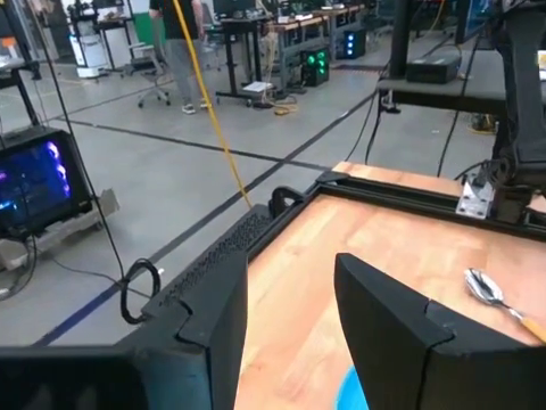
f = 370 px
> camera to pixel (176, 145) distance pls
3.555 m
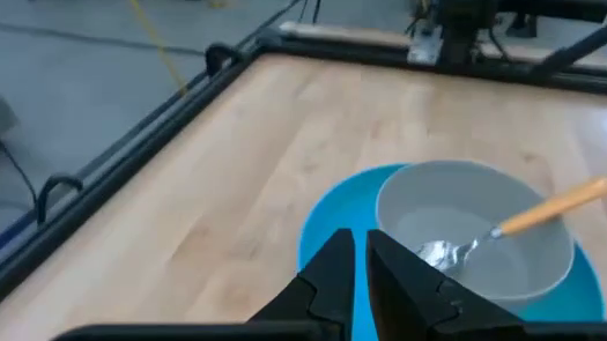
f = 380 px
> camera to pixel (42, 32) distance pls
3.324 m
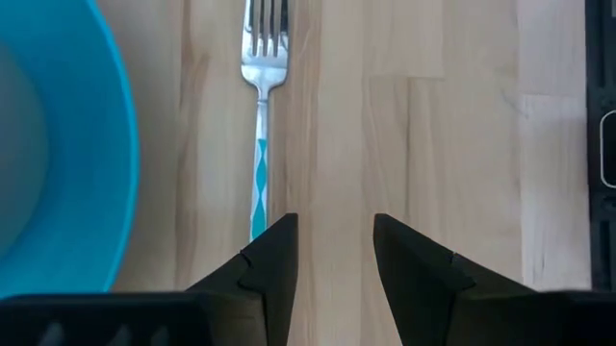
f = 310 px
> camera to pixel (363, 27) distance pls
0.160 m
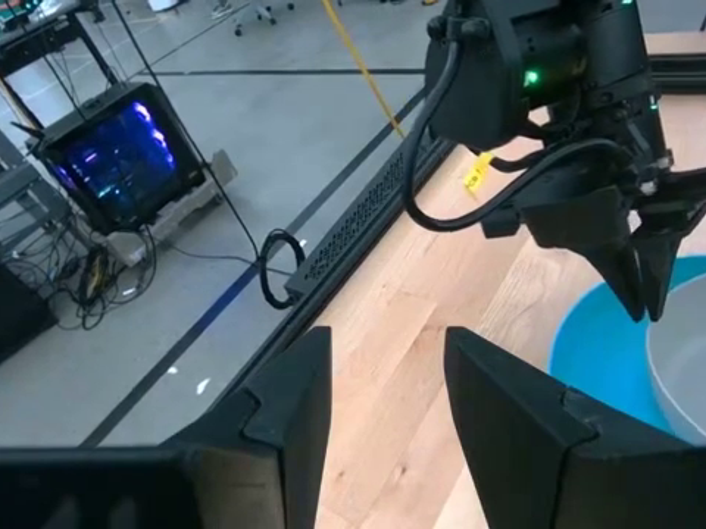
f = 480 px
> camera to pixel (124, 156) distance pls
2.112 m
